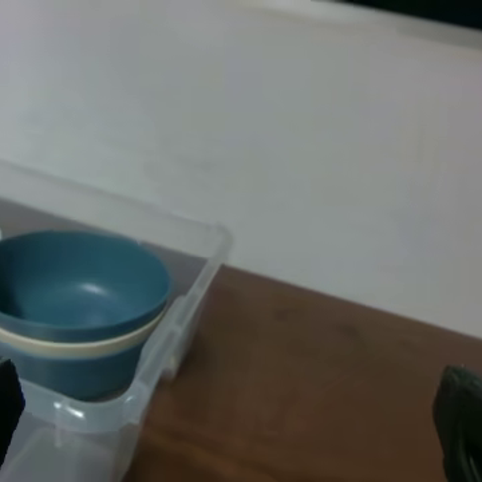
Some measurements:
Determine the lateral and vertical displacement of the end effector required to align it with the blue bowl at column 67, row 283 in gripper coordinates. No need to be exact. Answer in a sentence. Move the gripper 16 cm to the left and 15 cm down.
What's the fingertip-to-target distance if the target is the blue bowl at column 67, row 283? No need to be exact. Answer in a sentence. Distance is 38 cm.
